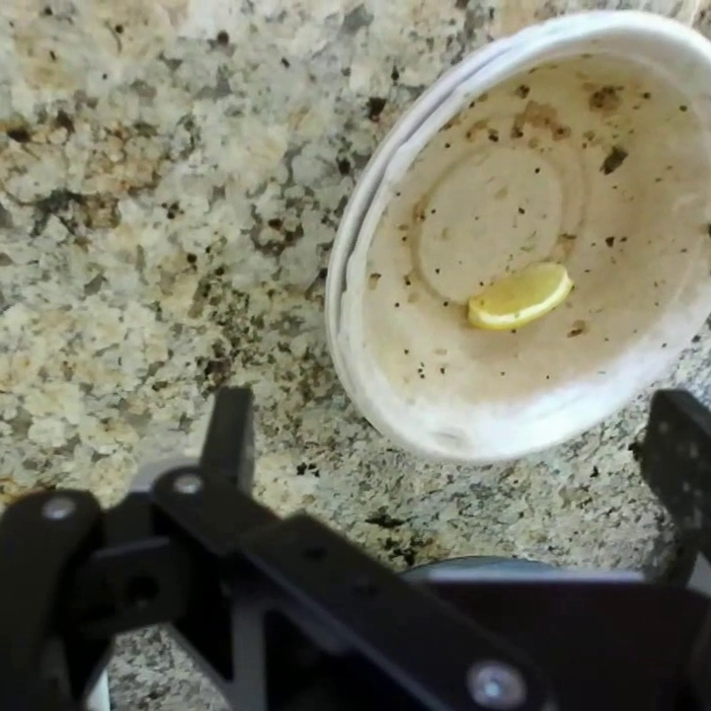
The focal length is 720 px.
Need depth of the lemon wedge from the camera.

Its depth is about 375 millimeters.

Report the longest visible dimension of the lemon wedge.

around 57 millimeters

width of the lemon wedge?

Close to 27 millimeters.

